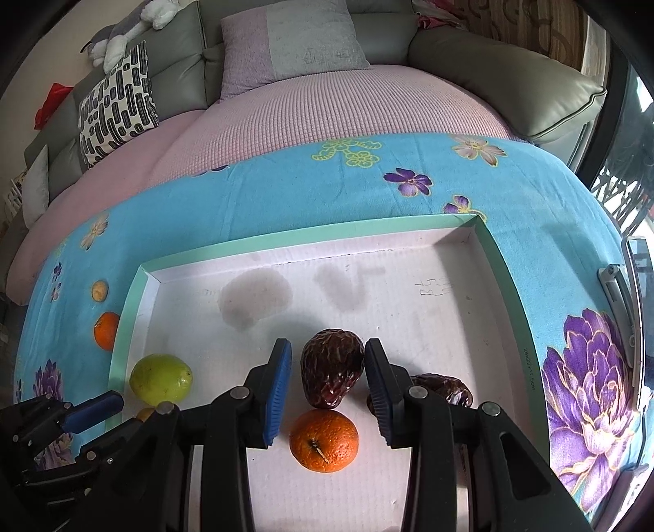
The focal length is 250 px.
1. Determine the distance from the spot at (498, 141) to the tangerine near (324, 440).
Close to 40.5 centimeters.
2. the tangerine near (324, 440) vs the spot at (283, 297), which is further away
The spot at (283, 297) sits farther back.
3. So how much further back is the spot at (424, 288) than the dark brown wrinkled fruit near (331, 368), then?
The spot at (424, 288) sits 4.9 centimeters further back.
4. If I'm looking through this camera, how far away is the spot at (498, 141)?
Somewhere near 25.7 centimeters.
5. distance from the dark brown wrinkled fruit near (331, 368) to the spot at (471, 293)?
Looks like 11.4 centimeters.
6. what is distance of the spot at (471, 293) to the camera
15.7 centimeters or so.
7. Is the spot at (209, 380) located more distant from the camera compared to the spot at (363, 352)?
yes
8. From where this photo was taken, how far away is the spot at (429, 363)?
Its depth is about 13.9 centimeters.
